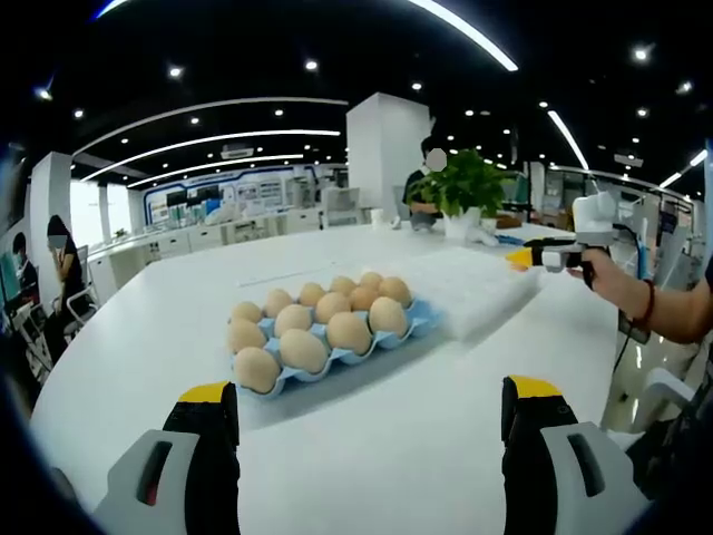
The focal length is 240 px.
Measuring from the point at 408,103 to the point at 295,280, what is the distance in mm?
4032

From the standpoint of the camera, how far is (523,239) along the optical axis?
0.90 meters

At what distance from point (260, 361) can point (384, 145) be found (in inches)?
144.14

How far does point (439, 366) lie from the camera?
0.733 ft

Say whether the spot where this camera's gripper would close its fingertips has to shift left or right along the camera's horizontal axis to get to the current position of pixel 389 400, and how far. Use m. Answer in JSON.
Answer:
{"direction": "right", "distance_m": 0.024}

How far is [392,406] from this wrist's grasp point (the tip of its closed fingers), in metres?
0.09

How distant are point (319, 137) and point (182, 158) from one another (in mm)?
3802

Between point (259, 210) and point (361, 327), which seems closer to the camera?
point (361, 327)

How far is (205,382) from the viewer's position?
0.19 meters

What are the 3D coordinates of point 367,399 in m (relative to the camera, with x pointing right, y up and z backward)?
(0.002, -0.111, -0.188)

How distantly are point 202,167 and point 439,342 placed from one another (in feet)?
22.63

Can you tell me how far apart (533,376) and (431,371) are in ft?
0.37

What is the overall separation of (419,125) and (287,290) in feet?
13.29

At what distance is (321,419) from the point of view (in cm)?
16.6

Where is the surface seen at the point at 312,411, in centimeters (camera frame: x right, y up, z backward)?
(-4.5, -11.8, -17.4)

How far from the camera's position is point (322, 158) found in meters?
5.75

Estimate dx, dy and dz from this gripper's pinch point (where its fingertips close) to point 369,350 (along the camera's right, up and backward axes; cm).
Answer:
(0.7, -2.3, -9.2)

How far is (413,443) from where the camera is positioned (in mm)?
140

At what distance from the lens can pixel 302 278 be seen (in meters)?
0.51

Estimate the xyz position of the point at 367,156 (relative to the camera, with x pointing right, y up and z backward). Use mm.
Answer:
(36, 1885, -3515)

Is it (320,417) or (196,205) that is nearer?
(320,417)

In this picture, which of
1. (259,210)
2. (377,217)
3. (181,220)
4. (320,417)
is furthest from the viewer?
(181,220)

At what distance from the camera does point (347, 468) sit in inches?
4.76

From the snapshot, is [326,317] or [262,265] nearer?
[326,317]

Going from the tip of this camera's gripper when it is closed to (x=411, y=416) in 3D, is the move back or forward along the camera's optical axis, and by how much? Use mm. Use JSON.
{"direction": "forward", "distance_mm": 41}

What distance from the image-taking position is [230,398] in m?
0.09

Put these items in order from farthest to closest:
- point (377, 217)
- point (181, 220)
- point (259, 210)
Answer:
point (181, 220), point (259, 210), point (377, 217)
